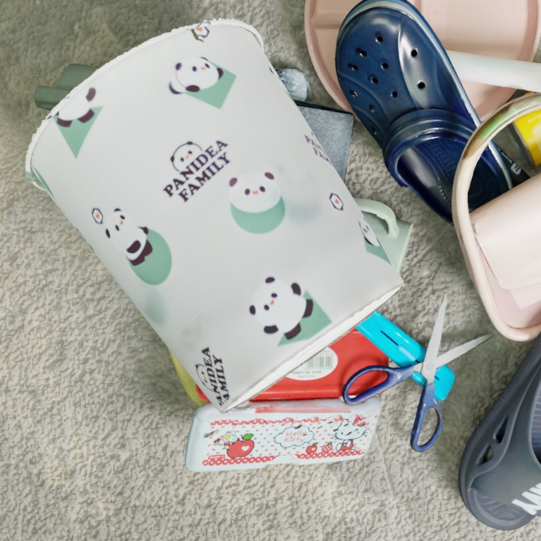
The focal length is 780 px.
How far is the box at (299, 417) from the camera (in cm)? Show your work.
Edges: (185, 464), (389, 361)
Physical size across the line of sight: about 22.7 cm
Size in pixels = sqrt((389 - 185)^2 + (464 - 361)^2) = 229 px
Distance = focal length * physical size / size in pixels = 780 * 22.7 / 229 = 77.3 cm
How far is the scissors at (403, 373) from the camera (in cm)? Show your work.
Edges: (490, 335), (412, 449)
Physical size across the line of sight: about 13.9 cm
Size in pixels = sqrt((490 - 412)^2 + (449 - 335)^2) = 138 px
Distance = focal length * physical size / size in pixels = 780 * 13.9 / 138 = 78.6 cm
